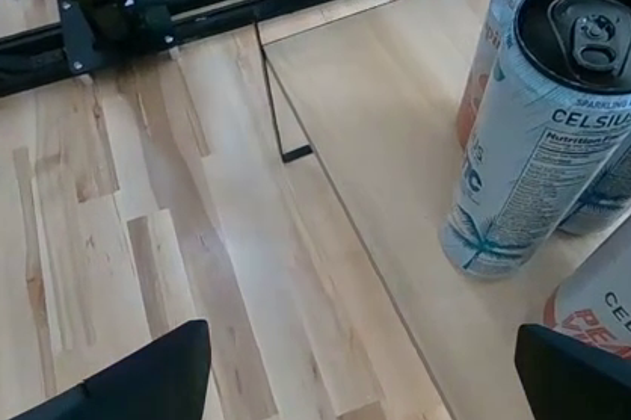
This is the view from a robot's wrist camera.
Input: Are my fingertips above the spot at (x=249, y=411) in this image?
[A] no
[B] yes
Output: [B]
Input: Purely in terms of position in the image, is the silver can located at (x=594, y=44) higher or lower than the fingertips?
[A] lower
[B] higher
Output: [B]
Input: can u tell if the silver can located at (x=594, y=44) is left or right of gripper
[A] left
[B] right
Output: [B]
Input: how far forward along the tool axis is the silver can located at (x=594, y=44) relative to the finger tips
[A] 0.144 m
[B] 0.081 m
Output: [B]
